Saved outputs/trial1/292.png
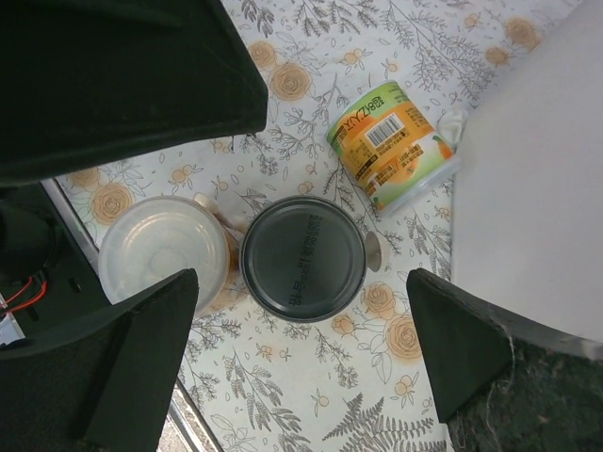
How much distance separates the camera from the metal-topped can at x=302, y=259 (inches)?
roughly 7.4 in

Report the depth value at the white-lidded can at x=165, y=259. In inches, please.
roughly 7.3 in

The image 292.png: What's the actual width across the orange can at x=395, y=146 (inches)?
roughly 2.8 in

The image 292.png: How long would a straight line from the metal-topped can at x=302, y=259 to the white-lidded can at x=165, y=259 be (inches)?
roughly 2.7 in

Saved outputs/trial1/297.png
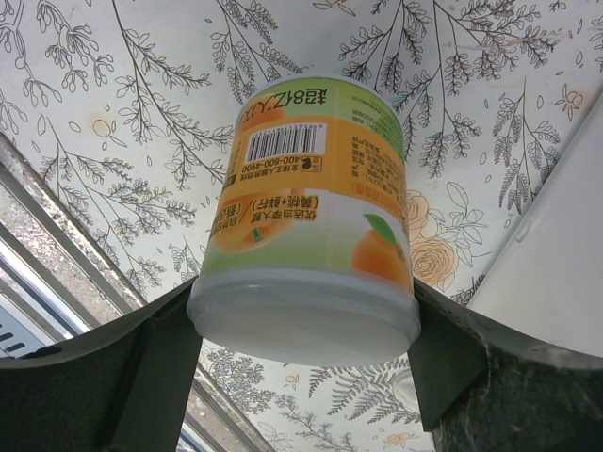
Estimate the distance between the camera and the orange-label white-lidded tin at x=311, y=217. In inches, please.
roughly 4.0 in

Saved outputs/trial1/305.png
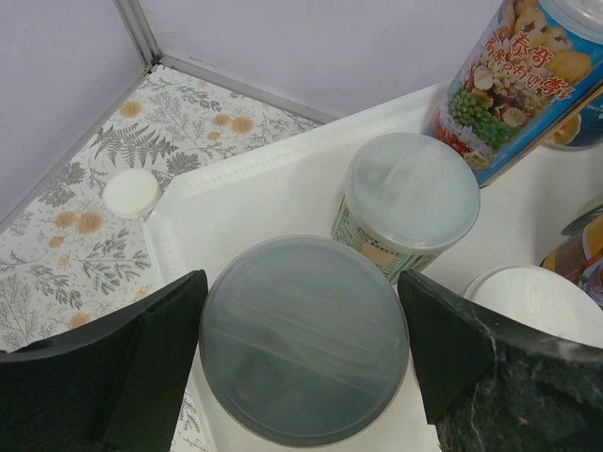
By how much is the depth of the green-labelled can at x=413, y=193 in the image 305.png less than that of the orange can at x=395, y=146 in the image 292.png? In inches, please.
3.7 in

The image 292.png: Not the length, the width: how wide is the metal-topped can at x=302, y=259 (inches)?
roughly 2.5 in

